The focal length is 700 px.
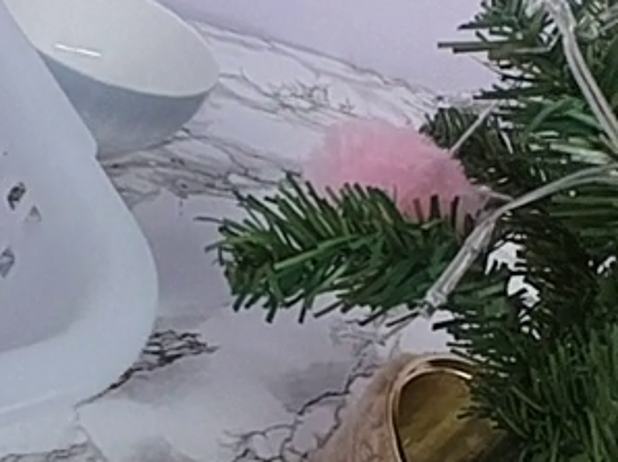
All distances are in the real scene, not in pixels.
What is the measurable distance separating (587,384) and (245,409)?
0.515 feet

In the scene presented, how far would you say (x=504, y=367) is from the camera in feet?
0.637

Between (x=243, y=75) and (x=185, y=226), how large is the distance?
209mm

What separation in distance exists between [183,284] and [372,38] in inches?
17.16

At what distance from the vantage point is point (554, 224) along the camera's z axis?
182 millimetres

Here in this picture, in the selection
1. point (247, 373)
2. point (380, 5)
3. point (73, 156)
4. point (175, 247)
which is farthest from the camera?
point (380, 5)

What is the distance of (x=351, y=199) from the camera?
20.6 cm

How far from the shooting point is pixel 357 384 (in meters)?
0.331

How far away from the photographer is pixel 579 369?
16.6cm

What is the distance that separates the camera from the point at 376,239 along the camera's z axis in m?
0.201

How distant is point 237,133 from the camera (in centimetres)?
44.8

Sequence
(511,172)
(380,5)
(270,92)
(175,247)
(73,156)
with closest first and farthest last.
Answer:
(73,156)
(511,172)
(175,247)
(270,92)
(380,5)

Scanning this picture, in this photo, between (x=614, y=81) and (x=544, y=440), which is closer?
(x=614, y=81)

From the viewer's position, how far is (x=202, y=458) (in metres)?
0.250

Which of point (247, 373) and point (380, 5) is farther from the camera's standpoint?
point (380, 5)

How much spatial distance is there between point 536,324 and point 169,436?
0.140 meters

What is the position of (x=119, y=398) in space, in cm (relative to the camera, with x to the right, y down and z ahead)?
(-7.1, 6.3, 24.9)

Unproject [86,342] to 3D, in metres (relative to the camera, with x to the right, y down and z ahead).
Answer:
(-0.042, 0.021, 0.125)

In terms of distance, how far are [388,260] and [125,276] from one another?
0.279 feet

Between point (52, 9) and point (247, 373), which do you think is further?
point (52, 9)

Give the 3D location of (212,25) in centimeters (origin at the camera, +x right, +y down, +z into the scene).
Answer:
(-7.9, -17.4, 57.1)

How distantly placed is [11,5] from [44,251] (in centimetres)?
21.0

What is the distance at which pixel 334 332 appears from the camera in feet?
1.152
